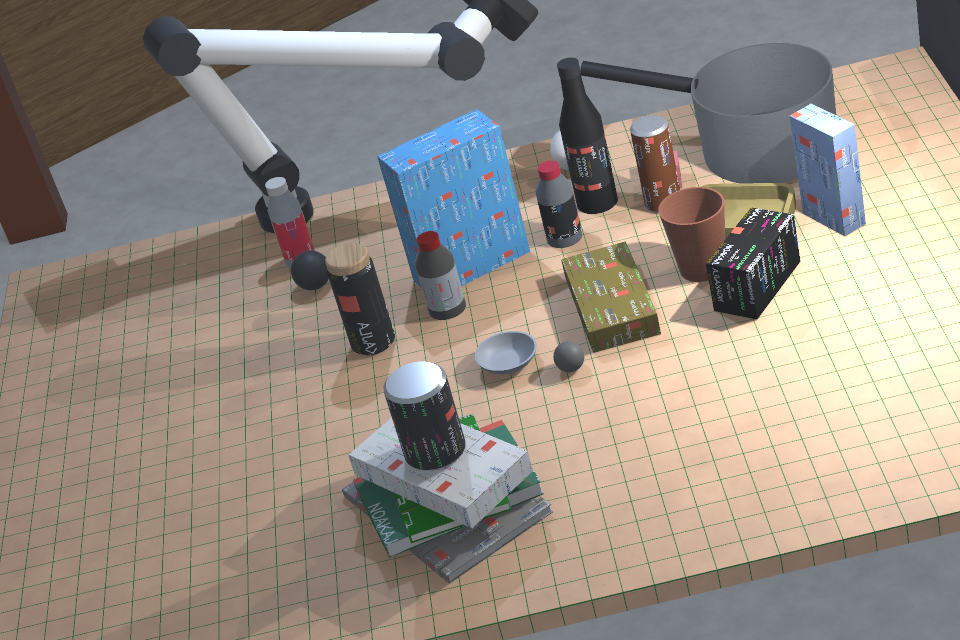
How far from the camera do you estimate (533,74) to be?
15.517ft

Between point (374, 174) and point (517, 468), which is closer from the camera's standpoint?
point (517, 468)

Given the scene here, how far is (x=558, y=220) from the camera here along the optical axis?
101.54 inches

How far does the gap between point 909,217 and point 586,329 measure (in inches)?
18.49

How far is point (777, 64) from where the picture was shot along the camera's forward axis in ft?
8.923

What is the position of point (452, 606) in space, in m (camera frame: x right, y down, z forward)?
(-0.031, 0.321, 2.087)

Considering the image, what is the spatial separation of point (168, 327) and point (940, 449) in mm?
1119

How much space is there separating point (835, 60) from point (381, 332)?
230.5 centimetres

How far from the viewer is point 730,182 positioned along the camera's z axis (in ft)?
8.685

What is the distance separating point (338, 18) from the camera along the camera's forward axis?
521.2 cm

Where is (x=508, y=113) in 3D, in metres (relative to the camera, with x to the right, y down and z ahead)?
(0.070, -0.510, 4.600)

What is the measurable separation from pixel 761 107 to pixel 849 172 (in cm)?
35.8

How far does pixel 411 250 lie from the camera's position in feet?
8.397

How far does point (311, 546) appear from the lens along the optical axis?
2.219 meters

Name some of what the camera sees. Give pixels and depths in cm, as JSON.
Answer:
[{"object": "cup", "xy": [694, 228], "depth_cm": 240.8}, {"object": "bottle", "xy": [438, 278], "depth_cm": 248.9}]

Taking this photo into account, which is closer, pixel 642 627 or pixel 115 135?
pixel 642 627

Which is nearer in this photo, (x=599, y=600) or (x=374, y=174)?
(x=599, y=600)

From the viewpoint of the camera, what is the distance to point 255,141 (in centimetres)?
271.6
